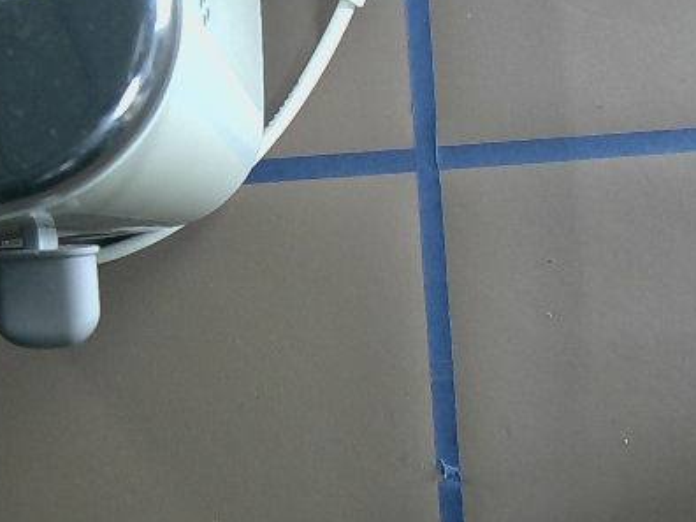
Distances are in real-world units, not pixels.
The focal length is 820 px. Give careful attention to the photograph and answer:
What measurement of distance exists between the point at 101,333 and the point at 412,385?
0.134 meters

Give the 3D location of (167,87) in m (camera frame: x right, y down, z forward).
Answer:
(-0.037, -0.036, 0.172)

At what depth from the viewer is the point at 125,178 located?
0.189 m

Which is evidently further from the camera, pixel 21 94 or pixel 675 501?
pixel 675 501

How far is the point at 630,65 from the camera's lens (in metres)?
0.344

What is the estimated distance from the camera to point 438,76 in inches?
13.57

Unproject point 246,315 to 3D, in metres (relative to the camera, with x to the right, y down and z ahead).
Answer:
(-0.043, 0.023, 0.348)

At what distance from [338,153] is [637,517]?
0.203 metres

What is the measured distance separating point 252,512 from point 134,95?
0.760 feet

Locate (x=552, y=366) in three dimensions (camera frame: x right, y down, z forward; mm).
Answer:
(88, 45, 346)

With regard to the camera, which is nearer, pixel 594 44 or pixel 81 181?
pixel 81 181

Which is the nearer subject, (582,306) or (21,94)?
(21,94)

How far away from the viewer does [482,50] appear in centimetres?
34.4

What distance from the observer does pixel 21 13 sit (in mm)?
161

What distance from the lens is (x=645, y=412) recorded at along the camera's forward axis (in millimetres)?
346

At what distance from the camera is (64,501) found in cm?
35.0

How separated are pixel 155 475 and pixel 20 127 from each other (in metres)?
0.222

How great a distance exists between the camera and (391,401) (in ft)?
1.141

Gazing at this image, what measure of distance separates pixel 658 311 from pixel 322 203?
0.493ft

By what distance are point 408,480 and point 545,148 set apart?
153 millimetres

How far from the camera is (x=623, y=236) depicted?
34.5cm
